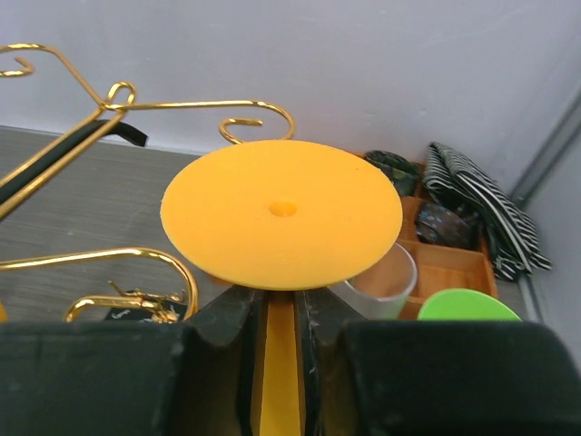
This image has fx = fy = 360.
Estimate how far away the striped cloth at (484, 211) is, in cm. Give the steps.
Actual size ≈ 22.4 cm
Endpoints: (430, 145), (532, 270)
Size in the image = √((532 − 430)² + (270 − 145)²) = 161 px
Distance = focal length × actual size / size in the image = 360 × 22.4 / 161 = 50.1 cm
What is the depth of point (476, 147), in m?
0.557
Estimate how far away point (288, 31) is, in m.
0.483
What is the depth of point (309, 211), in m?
0.113
